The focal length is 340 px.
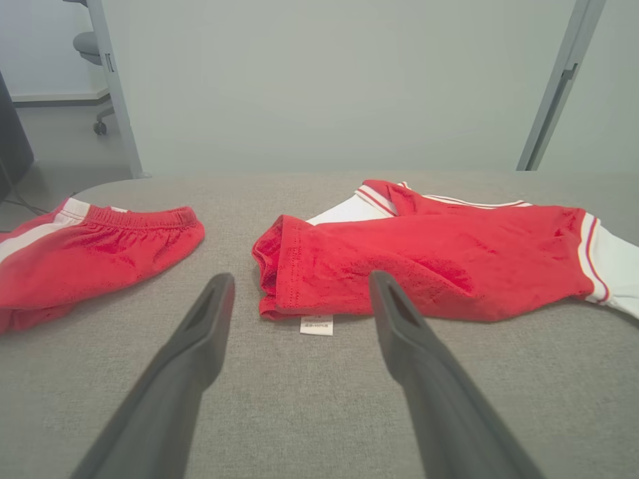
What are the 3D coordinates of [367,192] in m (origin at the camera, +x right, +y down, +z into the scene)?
(0.059, -0.059, 0.431)

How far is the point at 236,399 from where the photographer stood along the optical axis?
0.217m

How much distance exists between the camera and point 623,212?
0.442m

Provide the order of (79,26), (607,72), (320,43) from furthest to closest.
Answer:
(79,26), (607,72), (320,43)

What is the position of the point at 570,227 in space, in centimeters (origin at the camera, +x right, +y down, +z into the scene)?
(26.9, -1.3, 36.9)

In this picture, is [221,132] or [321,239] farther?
[221,132]

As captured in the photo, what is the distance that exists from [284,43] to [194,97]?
226mm

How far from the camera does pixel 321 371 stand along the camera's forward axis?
0.236 m

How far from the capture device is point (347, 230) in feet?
0.986

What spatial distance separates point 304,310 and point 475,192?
0.328m

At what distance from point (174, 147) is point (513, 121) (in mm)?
814

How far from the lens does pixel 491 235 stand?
31.2 cm

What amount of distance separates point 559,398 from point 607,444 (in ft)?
0.121

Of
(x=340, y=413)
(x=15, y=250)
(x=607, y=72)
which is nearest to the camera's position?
(x=340, y=413)

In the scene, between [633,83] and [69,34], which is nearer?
[633,83]

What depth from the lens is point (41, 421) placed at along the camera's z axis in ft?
0.654

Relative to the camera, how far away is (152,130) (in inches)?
30.67

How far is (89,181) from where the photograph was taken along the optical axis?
143.6 cm

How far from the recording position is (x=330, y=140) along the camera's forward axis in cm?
82.7

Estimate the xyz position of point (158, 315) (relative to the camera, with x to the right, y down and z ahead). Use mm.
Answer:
(-130, 62, 267)

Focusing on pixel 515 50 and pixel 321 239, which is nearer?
pixel 321 239

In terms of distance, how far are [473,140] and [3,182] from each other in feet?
5.389

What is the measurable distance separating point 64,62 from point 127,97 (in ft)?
7.655
